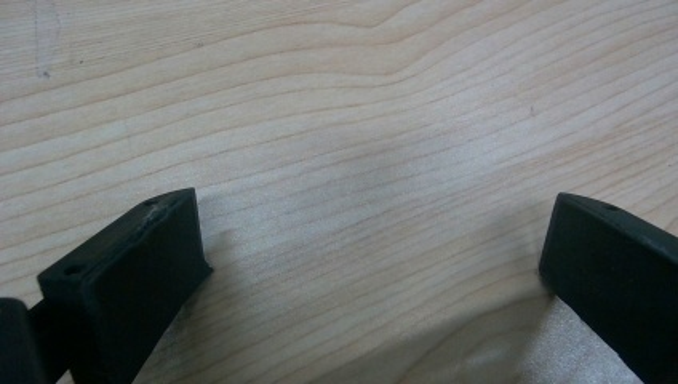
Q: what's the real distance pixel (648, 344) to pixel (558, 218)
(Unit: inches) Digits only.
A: 1.1
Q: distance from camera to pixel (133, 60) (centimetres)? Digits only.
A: 12.8
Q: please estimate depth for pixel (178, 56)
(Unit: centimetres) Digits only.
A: 12.9
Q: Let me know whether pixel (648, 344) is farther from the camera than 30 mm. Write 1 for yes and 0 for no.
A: 1
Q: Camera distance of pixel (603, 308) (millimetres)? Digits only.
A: 70
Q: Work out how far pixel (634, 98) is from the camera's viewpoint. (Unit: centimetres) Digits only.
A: 12.1
